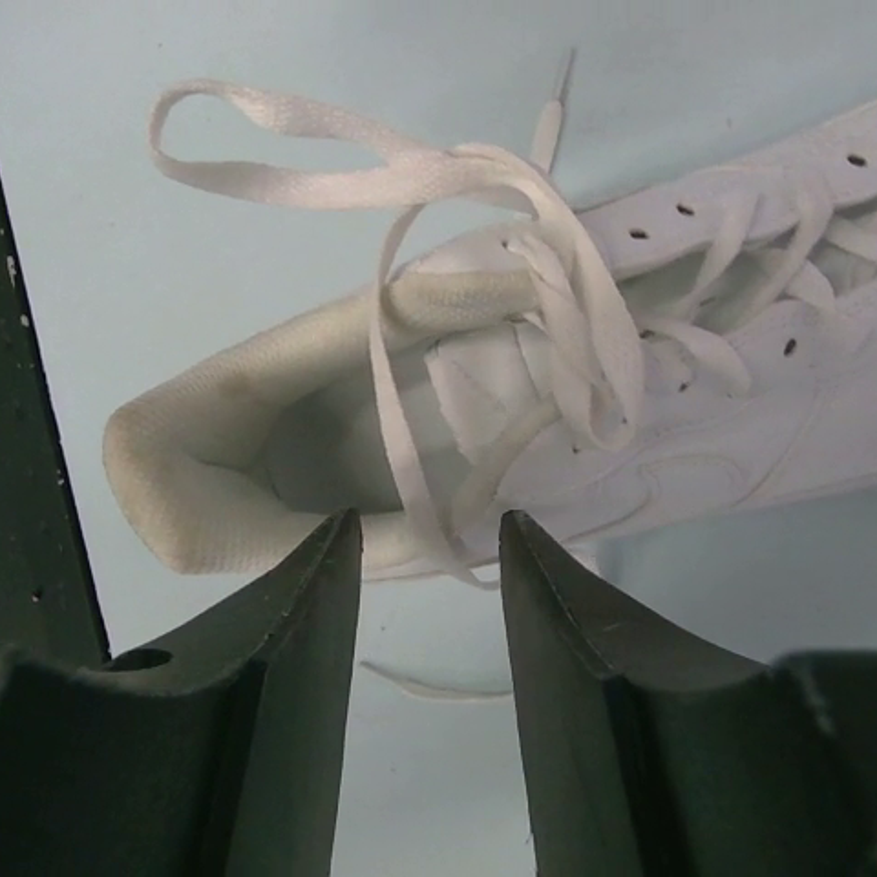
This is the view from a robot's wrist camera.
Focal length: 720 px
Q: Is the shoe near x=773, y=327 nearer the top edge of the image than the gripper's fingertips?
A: Yes
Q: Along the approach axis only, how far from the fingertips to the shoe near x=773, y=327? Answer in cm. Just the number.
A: 3.0
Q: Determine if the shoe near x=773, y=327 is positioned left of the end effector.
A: No
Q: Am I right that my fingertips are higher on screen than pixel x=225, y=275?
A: No
